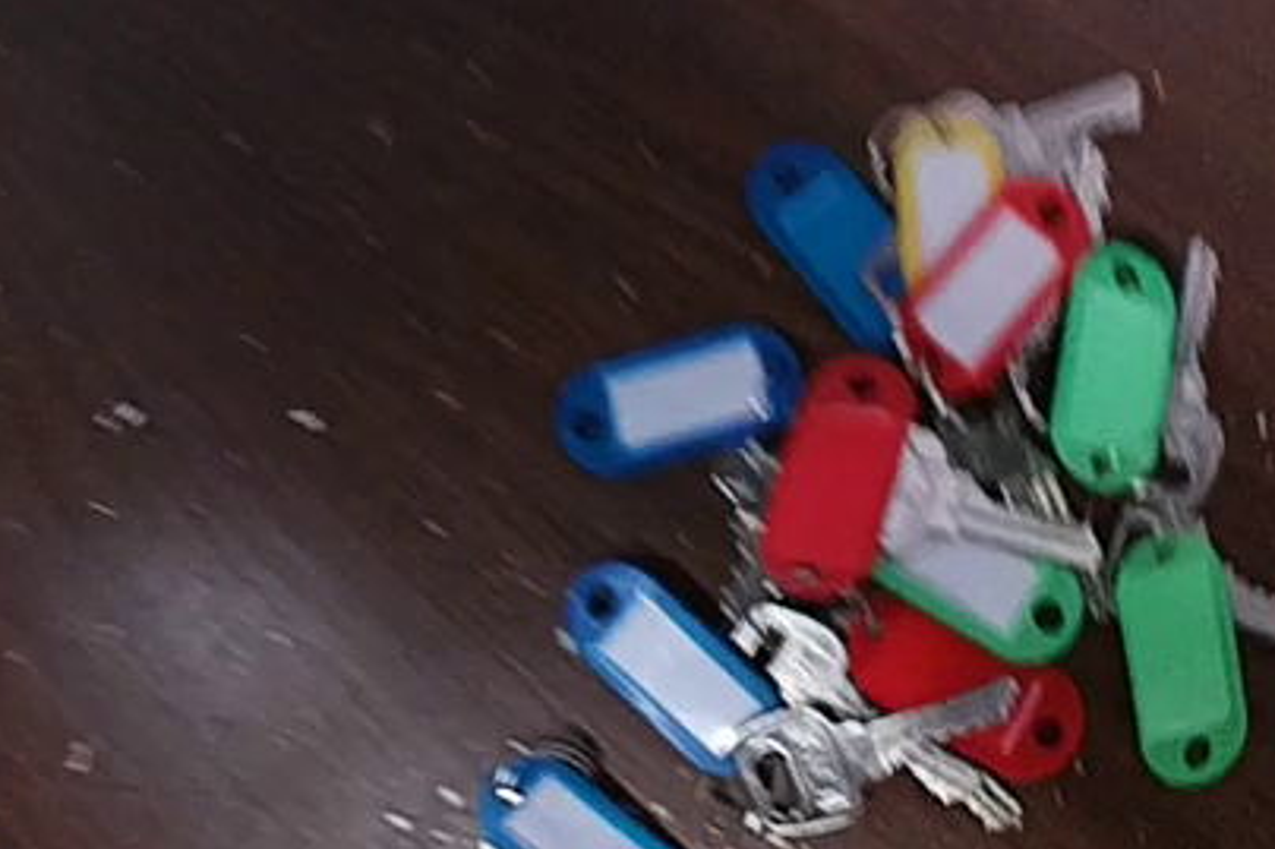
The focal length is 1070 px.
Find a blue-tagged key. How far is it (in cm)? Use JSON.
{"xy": [635, 635], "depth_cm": 19.8}
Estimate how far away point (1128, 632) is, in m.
0.178
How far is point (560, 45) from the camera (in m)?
0.236
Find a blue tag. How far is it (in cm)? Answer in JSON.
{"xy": [825, 222], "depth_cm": 21.0}
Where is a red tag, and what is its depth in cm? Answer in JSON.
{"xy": [841, 462], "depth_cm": 19.3}
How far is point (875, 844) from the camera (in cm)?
18.6
